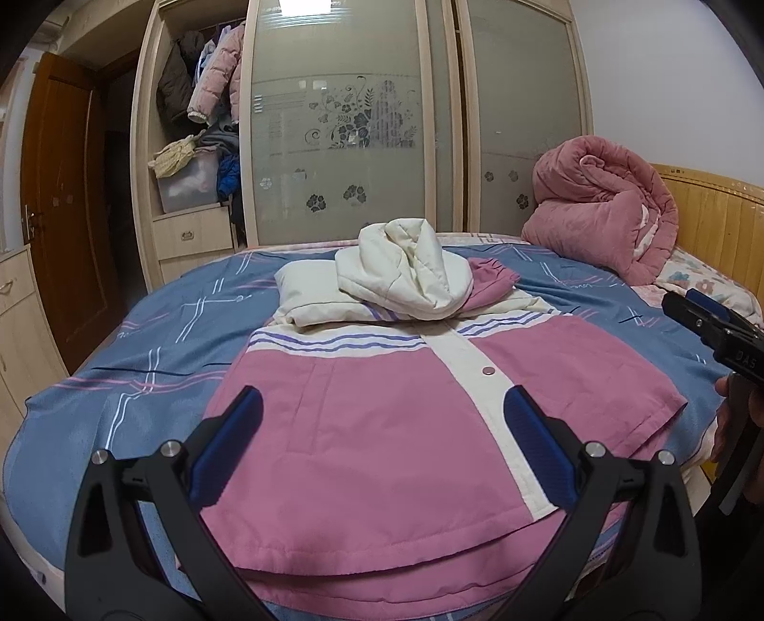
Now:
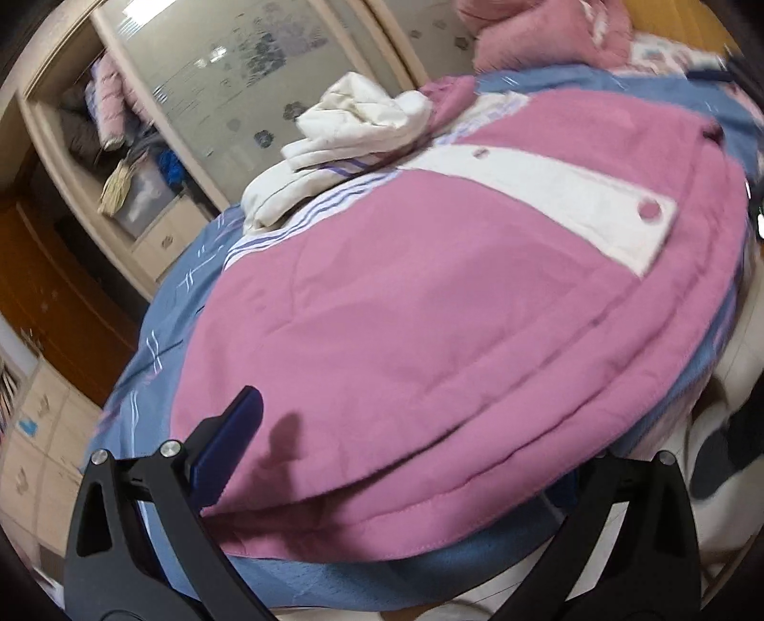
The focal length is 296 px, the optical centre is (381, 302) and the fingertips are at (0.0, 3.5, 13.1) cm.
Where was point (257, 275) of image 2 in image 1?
[283, 384]
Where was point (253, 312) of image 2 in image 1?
[277, 423]
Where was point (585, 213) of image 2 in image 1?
[527, 468]
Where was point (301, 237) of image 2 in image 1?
[325, 364]
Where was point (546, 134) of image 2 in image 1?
[543, 370]
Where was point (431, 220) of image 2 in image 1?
[430, 422]
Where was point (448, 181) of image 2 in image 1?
[453, 385]
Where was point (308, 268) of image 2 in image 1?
[332, 412]
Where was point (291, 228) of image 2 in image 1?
[317, 343]
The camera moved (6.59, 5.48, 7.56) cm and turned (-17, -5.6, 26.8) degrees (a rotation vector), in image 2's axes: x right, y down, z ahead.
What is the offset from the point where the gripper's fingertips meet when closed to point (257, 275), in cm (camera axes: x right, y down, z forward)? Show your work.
Match in image 1: (283, 384)
Lens distortion: small
Without the rotation = (283, 384) rotated by (17, 5.6, -26.8) degrees = (342, 322)
Disparity in x = 342 − 257 = 85 px
Pixels from centre = 342 − 381 = -39 px
Depth = (focal length × move right − pixels from centre × move ahead) ÷ disparity = (296 × 6.59 − (-39) × 7.56) ÷ 85 = (1950.64 − (-294.84)) ÷ 85 = 2245.48 ÷ 85 = 26.4 cm
Right of the camera ≈ -11.8 cm
Down from the camera ≈ -2.6 cm
From the fingertips = (right, down, depth) − fingertips = (-11.8, -2.6, 26.4) − (0.0, 3.5, 13.1) = (-11.8, -6.1, 13.3) cm
Would the fingertips close on that exact spot? no
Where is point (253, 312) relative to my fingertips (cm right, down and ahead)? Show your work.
Match in image 1: (277, 423)
Lens distortion: significant, but it mostly cancels in the depth
Without the rotation = (277, 423) rotated by (17, 5.6, -26.8) degrees = (354, 354)
Disparity in x = 354 − 253 = 101 px
Pixels from centre = 354 − 381 = -27 px
Depth = (focal length × move right − pixels from centre × move ahead) ÷ disparity = (296 × 6.59 − (-27) × 7.56) ÷ 101 = (1950.64 − (-204.12)) ÷ 101 = 2154.76 ÷ 101 = 21.3 cm
Right of the camera ≈ -9.8 cm
Down from the camera ≈ 0.7 cm
From the fingertips = (right, down, depth) − fingertips = (-9.8, 0.7, 21.3) − (0.0, 3.5, 13.1) = (-9.8, -2.8, 8.2) cm
Would the fingertips close on that exact spot? no
